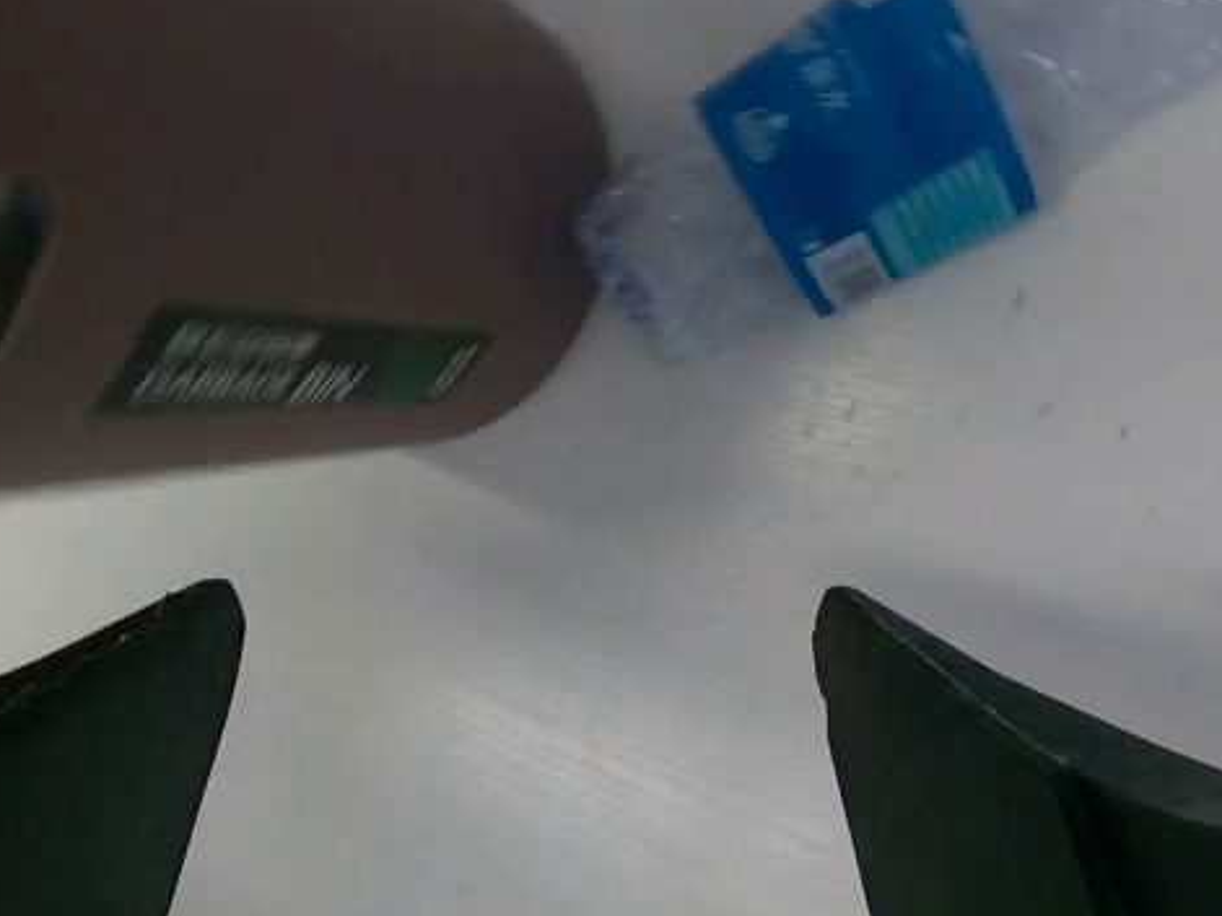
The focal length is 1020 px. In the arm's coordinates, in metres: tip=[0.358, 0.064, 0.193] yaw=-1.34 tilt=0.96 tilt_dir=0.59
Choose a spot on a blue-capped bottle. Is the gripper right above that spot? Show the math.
Blue-capped bottle: pixel (935, 107)
Spot straight below the gripper: (810, 546)
Gap right in the image ≈ 0.041 m
Gap up in the image ≈ 0.109 m
Image right, in the arm's axes = (cos(yaw), sin(yaw)) = (cos(-1.34), sin(-1.34)) = (0.229, -0.973)
Image up, in the arm's axes = (-sin(yaw), cos(yaw)) = (0.973, 0.229)
Move = gap right × image right + gap up × image up = 0.041 × (0.229, -0.973) + 0.109 × (0.973, 0.229) = (0.115, -0.015) m
New position = tip + move = (0.358, 0.064) + (0.115, -0.015) = (0.473, 0.049) m
Length of the move = √(0.115² + (-0.015)²) = 0.116 m
Lined up (within 0.02 m)? 0.116 ≥ 0.02, so no
